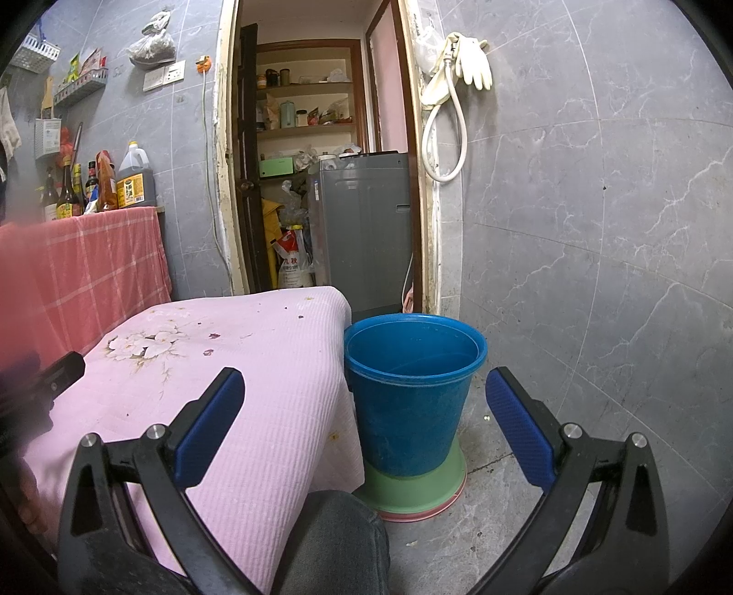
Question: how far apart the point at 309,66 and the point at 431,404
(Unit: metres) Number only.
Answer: 2.512

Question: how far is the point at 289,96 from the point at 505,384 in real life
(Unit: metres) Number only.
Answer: 2.441

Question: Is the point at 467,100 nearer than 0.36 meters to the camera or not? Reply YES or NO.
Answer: NO

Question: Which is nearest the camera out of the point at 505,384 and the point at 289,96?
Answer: point at 505,384

